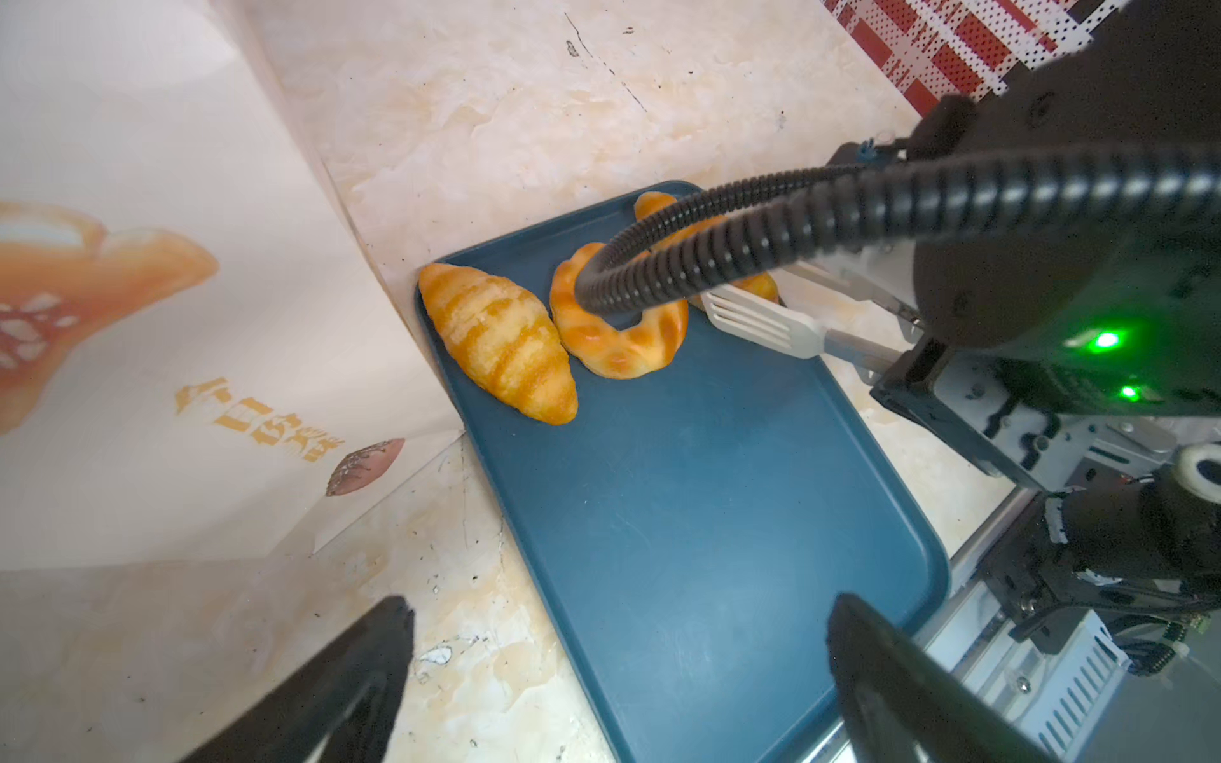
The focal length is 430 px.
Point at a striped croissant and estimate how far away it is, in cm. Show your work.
Pixel: (493, 324)
Endpoints: (463, 266), (544, 422)
Span in pixels = sqrt((544 - 463)**2 + (422 - 266)**2) = 176 px
Physical span ~ 11.2 cm
Depth = focal length * physical span / span in pixels = 430 * 11.2 / 176 = 27.4 cm
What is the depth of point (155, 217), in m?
0.078
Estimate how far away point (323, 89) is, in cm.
36.0
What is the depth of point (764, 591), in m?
0.290
